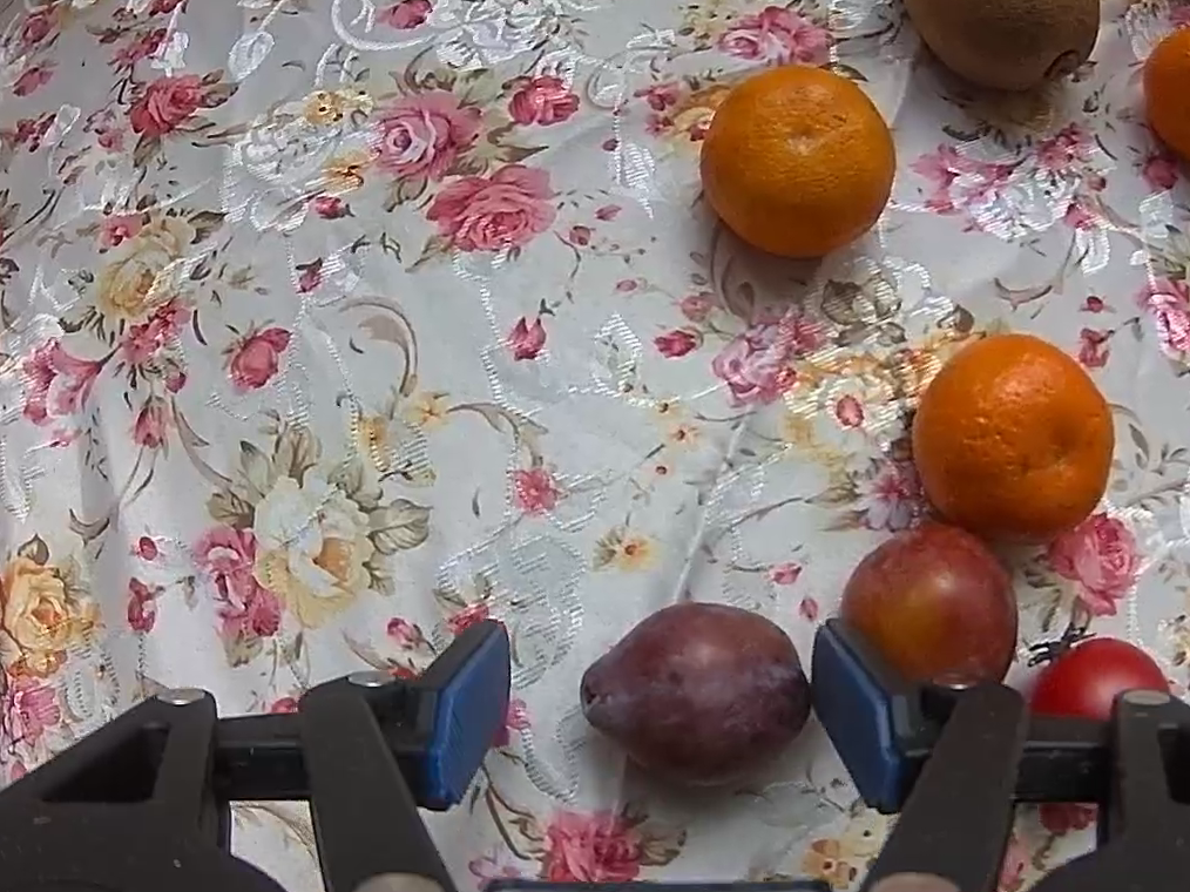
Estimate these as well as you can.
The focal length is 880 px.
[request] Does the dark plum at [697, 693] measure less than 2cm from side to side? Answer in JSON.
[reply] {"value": false}
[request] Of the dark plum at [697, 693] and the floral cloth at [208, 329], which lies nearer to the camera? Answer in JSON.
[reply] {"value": "dark plum"}
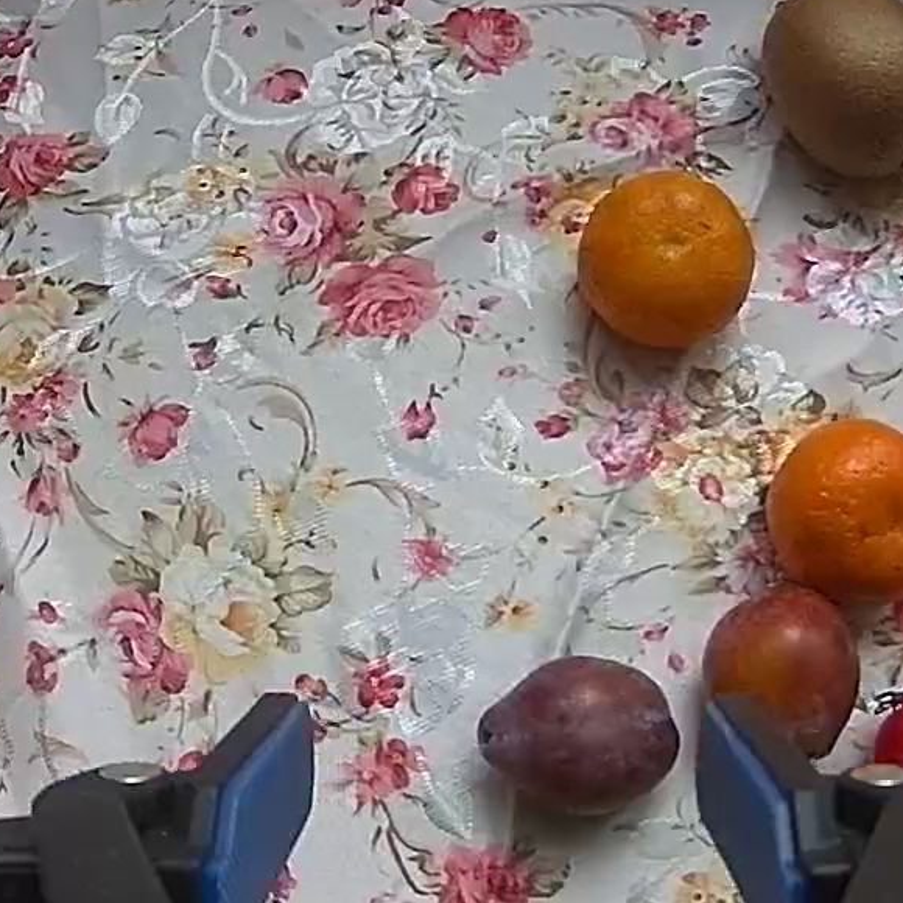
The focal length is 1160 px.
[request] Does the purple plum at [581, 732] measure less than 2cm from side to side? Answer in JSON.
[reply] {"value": false}
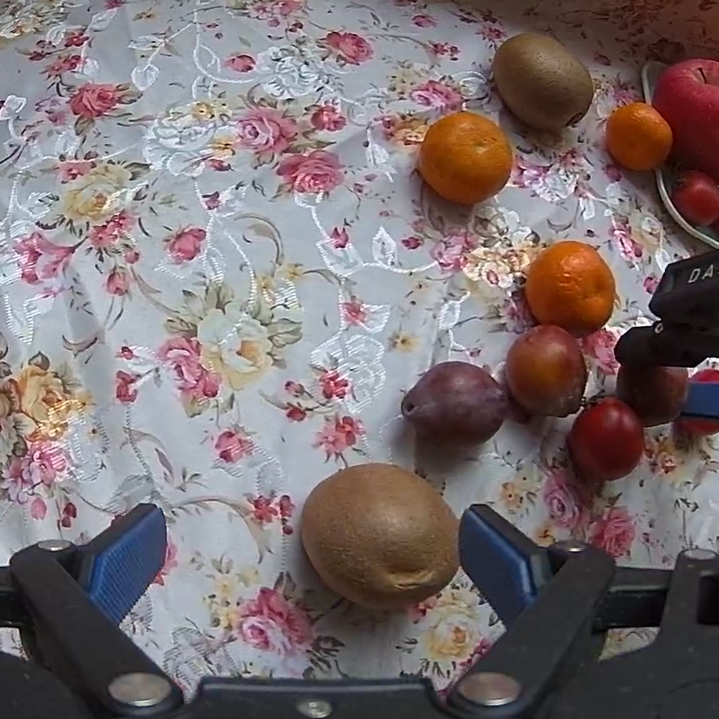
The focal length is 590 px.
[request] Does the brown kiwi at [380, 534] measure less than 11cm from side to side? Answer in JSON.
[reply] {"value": true}
